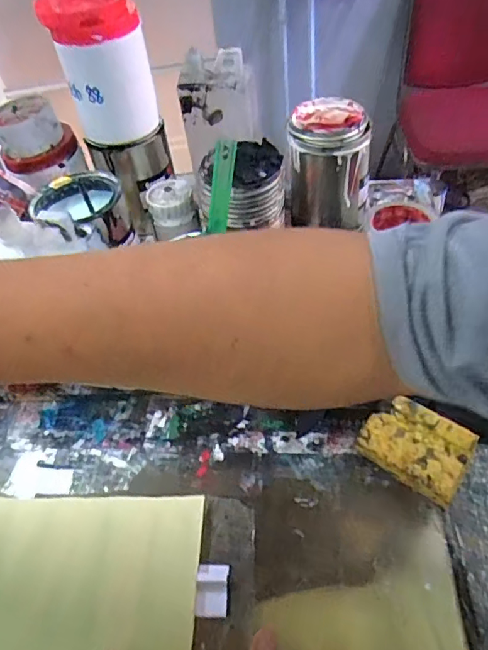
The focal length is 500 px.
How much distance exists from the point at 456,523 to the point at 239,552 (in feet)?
0.644

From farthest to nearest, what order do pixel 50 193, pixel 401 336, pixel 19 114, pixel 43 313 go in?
pixel 19 114
pixel 50 193
pixel 401 336
pixel 43 313

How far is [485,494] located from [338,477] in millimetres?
134

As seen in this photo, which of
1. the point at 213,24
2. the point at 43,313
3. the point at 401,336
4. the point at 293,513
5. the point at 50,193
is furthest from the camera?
the point at 213,24

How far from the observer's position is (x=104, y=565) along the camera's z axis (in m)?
0.460

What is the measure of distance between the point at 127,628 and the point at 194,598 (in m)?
0.059

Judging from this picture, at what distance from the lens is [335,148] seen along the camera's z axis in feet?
2.056

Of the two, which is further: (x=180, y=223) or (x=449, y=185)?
(x=449, y=185)

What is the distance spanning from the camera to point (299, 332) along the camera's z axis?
0.785ft

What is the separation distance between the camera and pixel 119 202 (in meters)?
0.599

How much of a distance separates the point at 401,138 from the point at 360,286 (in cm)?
183.6

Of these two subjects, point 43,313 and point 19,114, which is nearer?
point 43,313

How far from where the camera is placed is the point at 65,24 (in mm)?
549

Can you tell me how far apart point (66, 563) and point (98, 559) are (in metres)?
0.029

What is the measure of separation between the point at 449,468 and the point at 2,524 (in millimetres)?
426

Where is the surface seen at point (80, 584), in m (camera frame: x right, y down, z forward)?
(-0.145, 0.230, 0.452)

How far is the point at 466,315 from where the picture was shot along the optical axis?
0.753ft

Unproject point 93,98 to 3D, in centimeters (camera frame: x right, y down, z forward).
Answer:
(-18.0, -27.1, 59.2)

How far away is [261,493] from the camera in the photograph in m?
0.495

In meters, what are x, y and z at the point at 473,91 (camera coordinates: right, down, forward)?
(0.839, -0.853, 1.819)

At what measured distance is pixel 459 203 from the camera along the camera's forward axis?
2039 millimetres

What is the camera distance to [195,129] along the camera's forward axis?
0.679 meters

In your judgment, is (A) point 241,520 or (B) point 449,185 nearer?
(A) point 241,520
